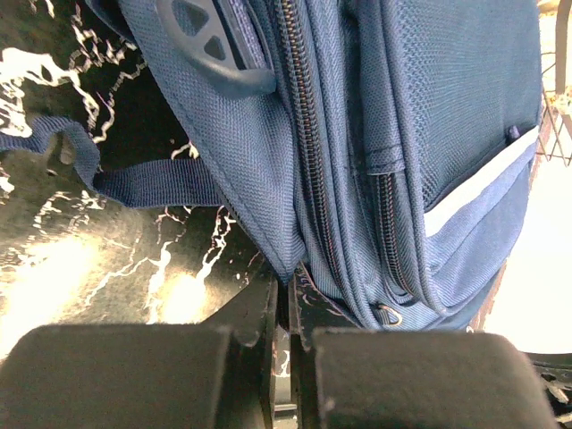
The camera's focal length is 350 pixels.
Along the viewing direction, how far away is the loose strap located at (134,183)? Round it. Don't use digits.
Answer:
twenty centimetres
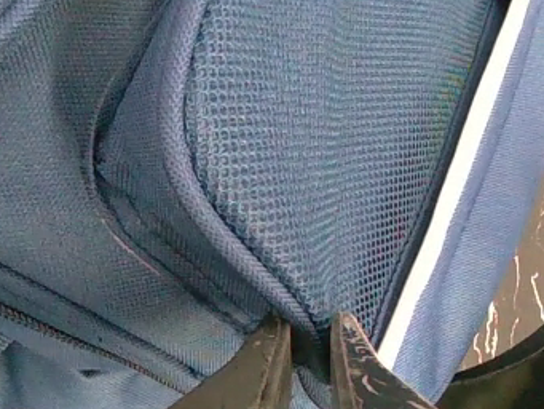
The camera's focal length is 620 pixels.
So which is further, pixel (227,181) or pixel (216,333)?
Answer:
pixel (216,333)
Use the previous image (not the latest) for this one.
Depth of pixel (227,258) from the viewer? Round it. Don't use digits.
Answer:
twenty-six centimetres
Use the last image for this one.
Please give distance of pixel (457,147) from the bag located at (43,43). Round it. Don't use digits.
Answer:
twelve centimetres
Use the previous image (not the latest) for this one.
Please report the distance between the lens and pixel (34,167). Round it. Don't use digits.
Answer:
seventeen centimetres
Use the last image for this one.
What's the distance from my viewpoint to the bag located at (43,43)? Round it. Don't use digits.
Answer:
thirteen centimetres
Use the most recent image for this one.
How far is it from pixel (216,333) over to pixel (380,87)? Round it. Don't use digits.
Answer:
eight centimetres
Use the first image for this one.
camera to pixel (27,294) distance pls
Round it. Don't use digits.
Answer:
eighteen centimetres
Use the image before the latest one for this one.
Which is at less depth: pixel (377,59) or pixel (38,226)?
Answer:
pixel (377,59)
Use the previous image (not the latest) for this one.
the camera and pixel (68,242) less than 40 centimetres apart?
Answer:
yes
